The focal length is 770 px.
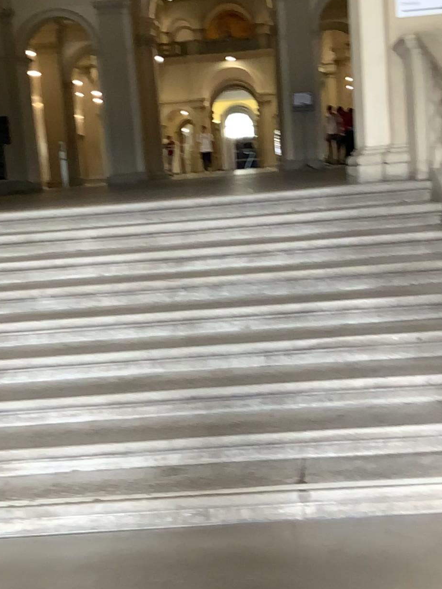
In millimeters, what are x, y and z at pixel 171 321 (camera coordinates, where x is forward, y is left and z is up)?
(4564, 293, -157)

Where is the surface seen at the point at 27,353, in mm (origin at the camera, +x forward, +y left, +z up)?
(4387, 1097, -334)

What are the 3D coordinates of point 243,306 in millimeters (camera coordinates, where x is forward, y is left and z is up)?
(4549, -133, -71)

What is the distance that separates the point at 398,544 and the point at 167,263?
2.46 m

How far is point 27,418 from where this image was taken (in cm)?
390

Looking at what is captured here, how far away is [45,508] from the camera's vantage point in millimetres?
3500

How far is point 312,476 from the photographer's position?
350 centimetres

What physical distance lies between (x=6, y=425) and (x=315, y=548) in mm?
1653

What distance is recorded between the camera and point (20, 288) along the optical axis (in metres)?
4.94

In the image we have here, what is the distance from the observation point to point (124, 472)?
11.9 feet

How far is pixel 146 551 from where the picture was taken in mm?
3191

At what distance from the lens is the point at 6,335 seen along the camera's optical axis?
4.53 meters

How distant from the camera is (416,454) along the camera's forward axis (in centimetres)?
353

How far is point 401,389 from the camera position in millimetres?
3860
